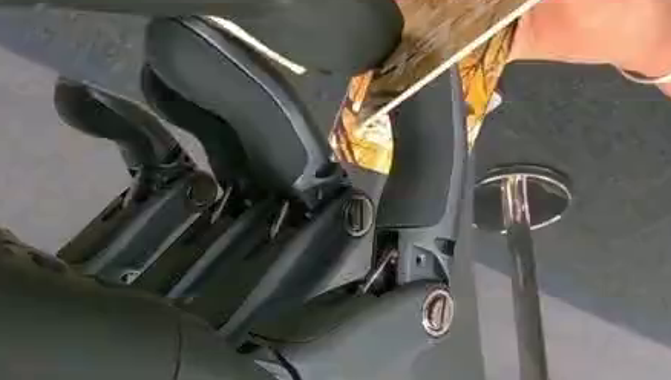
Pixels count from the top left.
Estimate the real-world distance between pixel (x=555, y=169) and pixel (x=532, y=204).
My estimate is 15.9 cm.
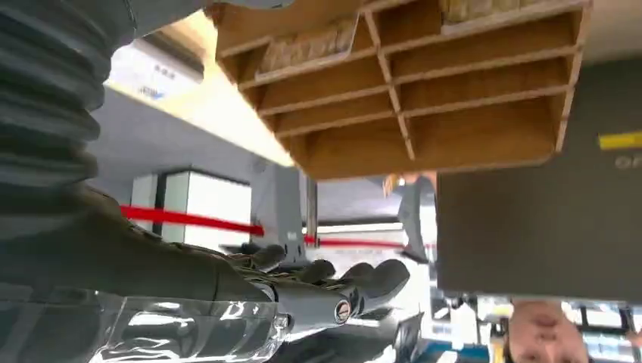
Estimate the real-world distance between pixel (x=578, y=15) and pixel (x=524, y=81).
My estimate is 4.1 cm.
